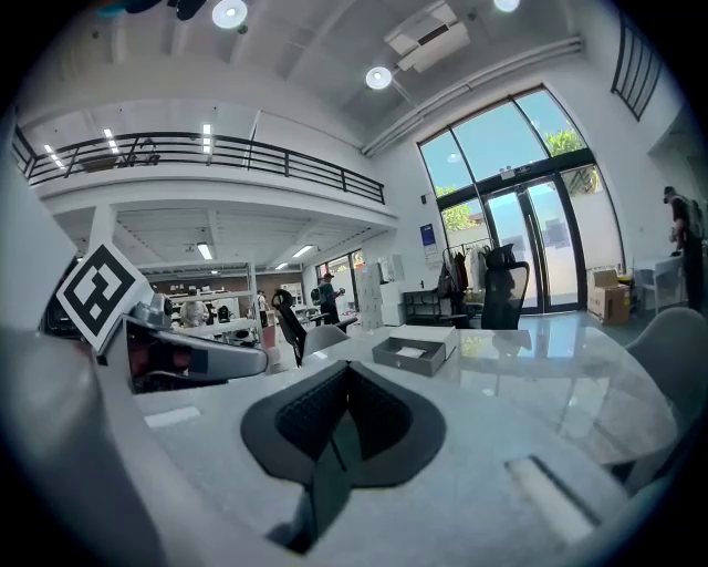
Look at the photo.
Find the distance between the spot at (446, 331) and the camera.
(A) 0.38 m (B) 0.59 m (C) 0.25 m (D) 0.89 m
B

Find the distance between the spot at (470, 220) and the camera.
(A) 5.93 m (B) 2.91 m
B

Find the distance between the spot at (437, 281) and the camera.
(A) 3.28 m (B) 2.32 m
A

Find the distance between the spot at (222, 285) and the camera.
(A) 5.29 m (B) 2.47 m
A

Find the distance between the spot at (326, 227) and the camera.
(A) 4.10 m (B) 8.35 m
A

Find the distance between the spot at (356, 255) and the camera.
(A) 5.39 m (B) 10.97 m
A

